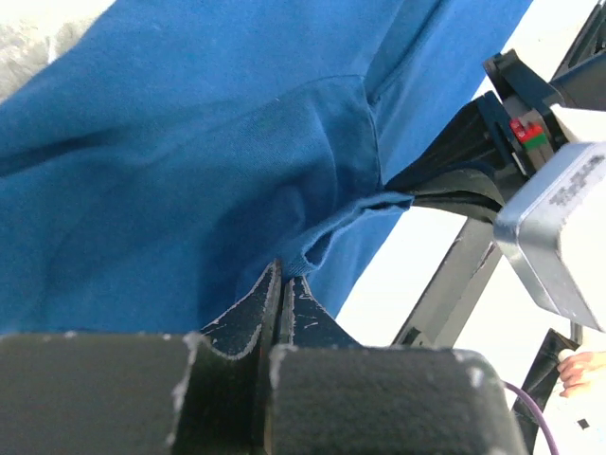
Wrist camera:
What's the camera's distance to the surface at (x=68, y=285) in cm? Reply in plain English. I'd say 15.0 cm.
Less than 5 cm between the lens and the surface at (x=210, y=337)? True or false? false
whats closer to the camera the surface at (x=508, y=39) or the surface at (x=211, y=37)
Reply in plain English. The surface at (x=211, y=37) is closer.
